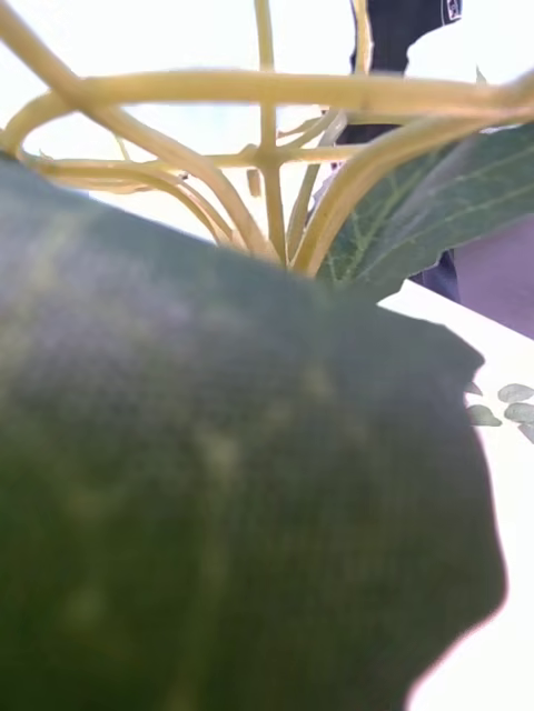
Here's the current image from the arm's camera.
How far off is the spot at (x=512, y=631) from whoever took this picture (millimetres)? ~329 millimetres.
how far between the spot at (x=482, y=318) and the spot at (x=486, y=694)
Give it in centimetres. ~43.7 centimetres.
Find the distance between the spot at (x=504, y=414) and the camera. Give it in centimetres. ~46.9 centimetres.
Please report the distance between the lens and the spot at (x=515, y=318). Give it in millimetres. ~1572 millimetres.
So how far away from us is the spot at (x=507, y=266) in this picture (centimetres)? ~180.5 centimetres.
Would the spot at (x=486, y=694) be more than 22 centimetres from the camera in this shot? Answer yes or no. Yes.
